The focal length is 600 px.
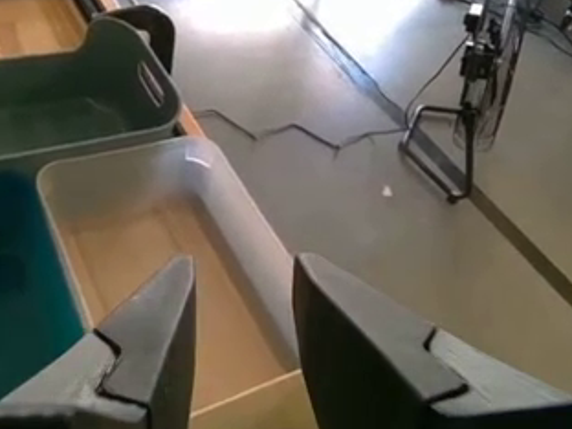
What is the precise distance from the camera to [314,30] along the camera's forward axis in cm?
246.3

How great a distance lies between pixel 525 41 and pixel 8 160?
2.94 meters

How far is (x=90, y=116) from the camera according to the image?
0.48 metres

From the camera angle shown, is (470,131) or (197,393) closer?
(197,393)

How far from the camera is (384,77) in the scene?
234.4 cm

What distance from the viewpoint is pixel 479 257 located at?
179.9 centimetres

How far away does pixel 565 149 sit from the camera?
232.1 cm

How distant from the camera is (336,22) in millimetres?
2557

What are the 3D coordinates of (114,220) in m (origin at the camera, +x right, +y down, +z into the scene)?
(-0.124, 0.005, 0.419)

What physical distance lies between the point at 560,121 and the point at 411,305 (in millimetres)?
1256

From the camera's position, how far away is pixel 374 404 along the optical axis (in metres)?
0.07

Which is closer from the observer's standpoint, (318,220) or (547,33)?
(318,220)

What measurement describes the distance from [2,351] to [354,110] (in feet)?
6.24

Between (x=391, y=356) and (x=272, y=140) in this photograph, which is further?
(x=272, y=140)

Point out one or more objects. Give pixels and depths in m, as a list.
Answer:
- grey bin [11,110]: 0.458 m
- white bin [169,241]: 0.424 m

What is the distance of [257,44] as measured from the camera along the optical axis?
89.74 inches

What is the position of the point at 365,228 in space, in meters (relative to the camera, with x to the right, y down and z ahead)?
(0.219, 0.036, 1.755)

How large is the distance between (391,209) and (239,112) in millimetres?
580
